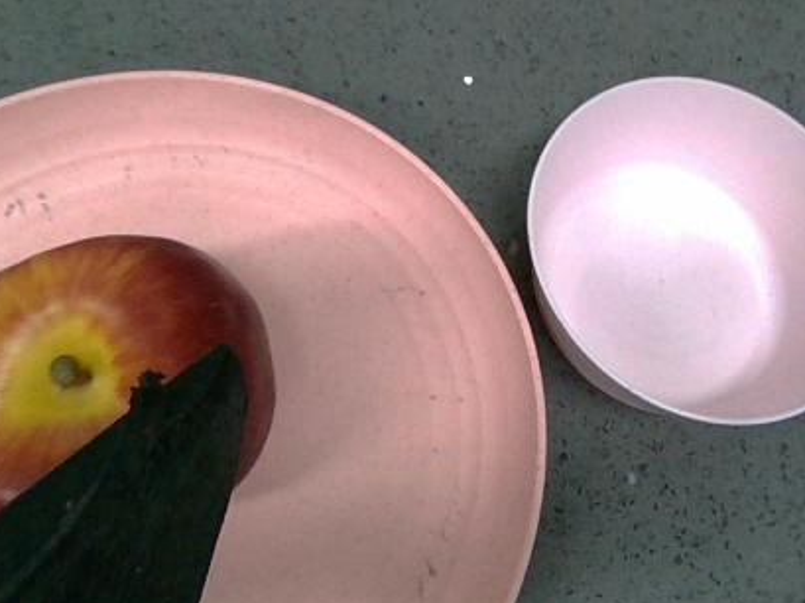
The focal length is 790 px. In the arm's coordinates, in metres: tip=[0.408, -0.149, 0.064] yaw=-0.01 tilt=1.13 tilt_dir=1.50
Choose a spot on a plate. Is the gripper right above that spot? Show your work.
Plate: pixel (380, 529)
Where the gripper would land: (448, 589)
Offset right in the image ≈ -0.020 m
Offset up in the image ≈ 0.016 m
Image right, in the arm's axes = (cos(yaw), sin(yaw)) = (cos(-0.01), sin(-0.01)) = (1.000, -0.010)
Image up, in the arm's axes = (-sin(yaw), cos(yaw)) = (0.010, 1.000)
Move = offset right × image right + offset up × image up = -0.020 × (1.000, -0.010) + 0.016 × (0.010, 1.000) = (-0.020, 0.016) m
New position = tip + move = (0.408, -0.149) + (-0.020, 0.016) = (0.388, -0.133) m
Distance to move = √((-0.020)² + 0.016²) = 0.026 m
Lined up (within 0.02 m)? 0.026 ≥ 0.02, so no
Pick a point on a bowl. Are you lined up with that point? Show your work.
Bowl: pixel (703, 237)
Where the gripper would land: (448, 589)
Offset right in the image ≈ 0.092 m
Offset up in the image ≈ 0.125 m
Image right, in the arm's axes = (cos(yaw), sin(yaw)) = (cos(-0.01), sin(-0.01)) = (1.000, -0.010)
Image up, in the arm's axes = (-sin(yaw), cos(yaw)) = (0.010, 1.000)
Move = offset right × image right + offset up × image up = 0.092 × (1.000, -0.010) + 0.125 × (0.010, 1.000) = (0.093, 0.124) m
New position = tip + move = (0.408, -0.149) + (0.093, 0.124) = (0.501, -0.025) m
Distance to move = √(0.093² + 0.124²) = 0.155 m
Lined up (within 0.02 m)? 0.155 ≥ 0.02, so no
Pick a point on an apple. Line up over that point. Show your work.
Apple: pixel (30, 365)
Where the gripper would land: (448, 589)
Offset right in the image ≈ -0.098 m
Offset up in the image ≈ 0.027 m
Image right, in the arm's axes = (cos(yaw), sin(yaw)) = (cos(-0.01), sin(-0.01)) = (1.000, -0.010)
Image up, in the arm's axes = (-sin(yaw), cos(yaw)) = (0.010, 1.000)
Move = offset right × image right + offset up × image up = -0.098 × (1.000, -0.010) + 0.027 × (0.010, 1.000) = (-0.098, 0.028) m
New position = tip + move = (0.408, -0.149) + (-0.098, 0.028) = (0.310, -0.121) m
Distance to move = √((-0.098)² + 0.028²) = 0.102 m
Lined up to begin with (within 0.02 m)? 0.102 ≥ 0.02, so no
